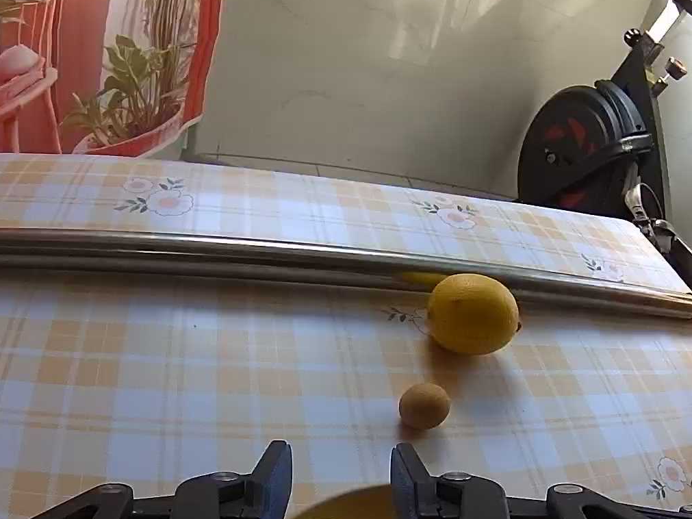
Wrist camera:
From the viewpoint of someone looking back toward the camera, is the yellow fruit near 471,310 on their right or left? left
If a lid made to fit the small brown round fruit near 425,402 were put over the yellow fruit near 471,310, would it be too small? yes
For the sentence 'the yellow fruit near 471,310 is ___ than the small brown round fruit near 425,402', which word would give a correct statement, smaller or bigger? bigger
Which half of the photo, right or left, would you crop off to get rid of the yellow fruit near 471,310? right
